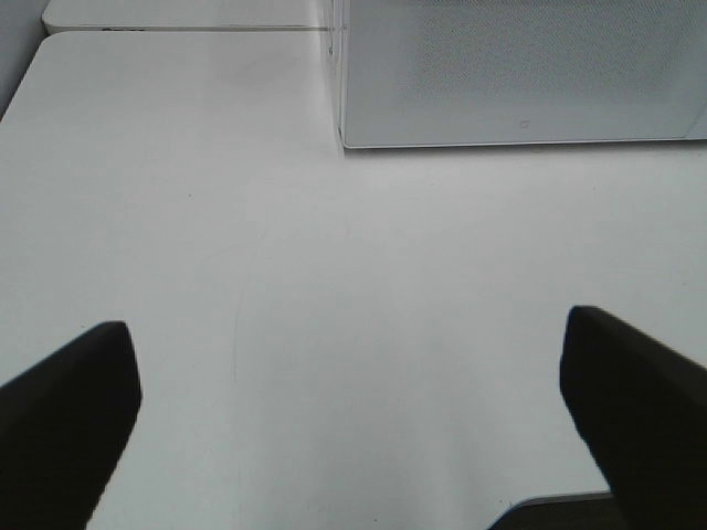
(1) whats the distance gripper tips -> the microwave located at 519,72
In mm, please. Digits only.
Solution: 434
